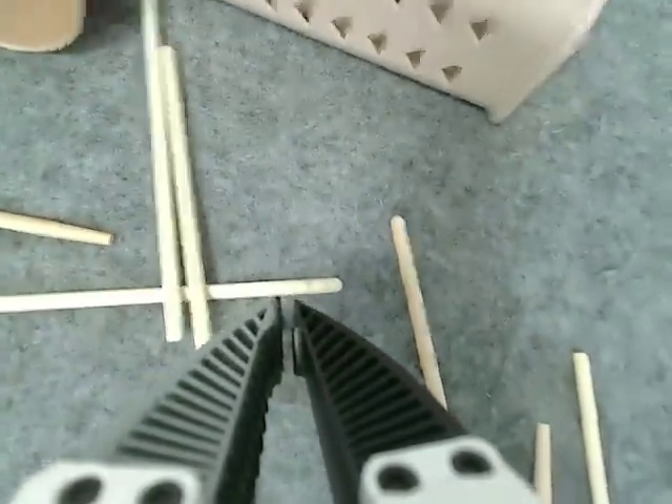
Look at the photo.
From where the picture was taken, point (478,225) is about 20.3 cm away.
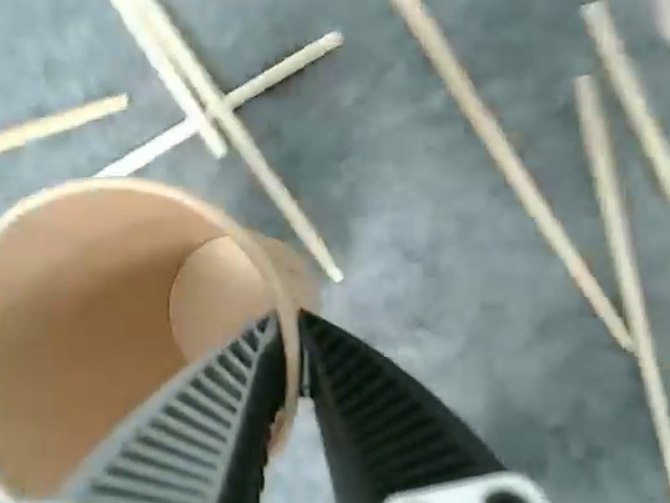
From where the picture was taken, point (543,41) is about 22.0 cm away.
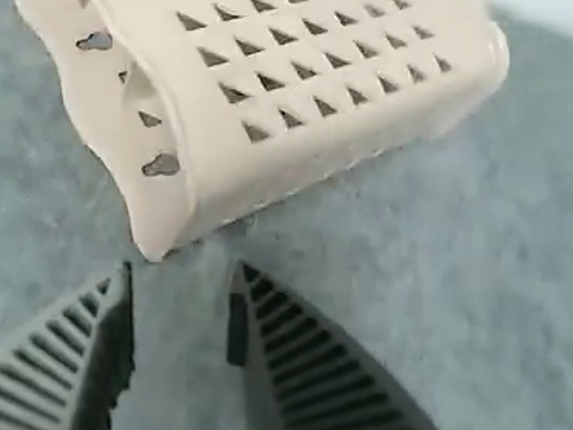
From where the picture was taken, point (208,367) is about 25.1 cm away.
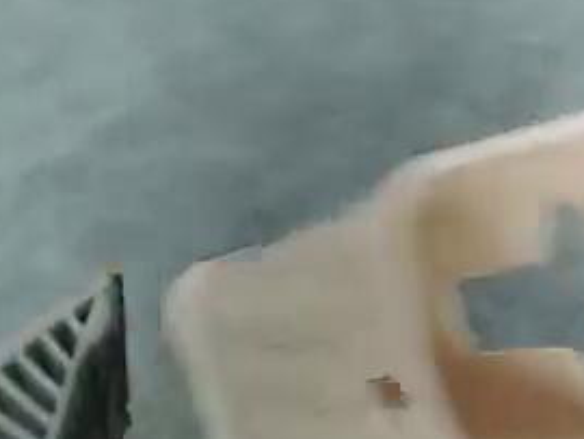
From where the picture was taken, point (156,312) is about 31.0 cm away.
